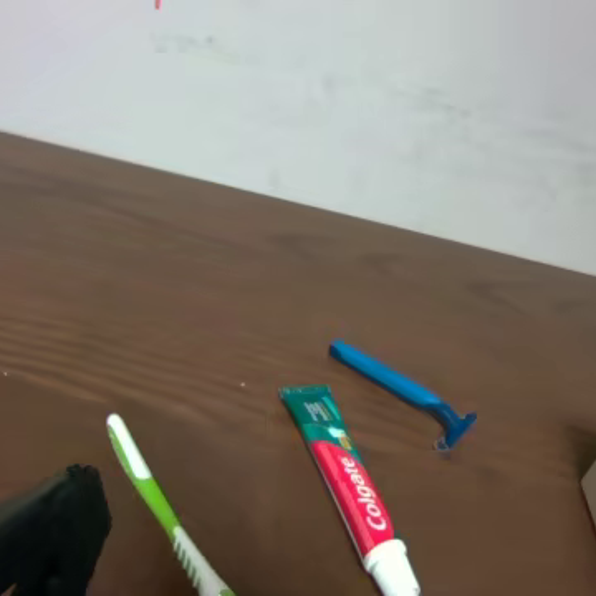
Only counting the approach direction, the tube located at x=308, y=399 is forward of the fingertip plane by 202 millimeters.
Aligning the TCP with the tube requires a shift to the left.
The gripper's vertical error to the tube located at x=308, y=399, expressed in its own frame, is 131 millimeters down.
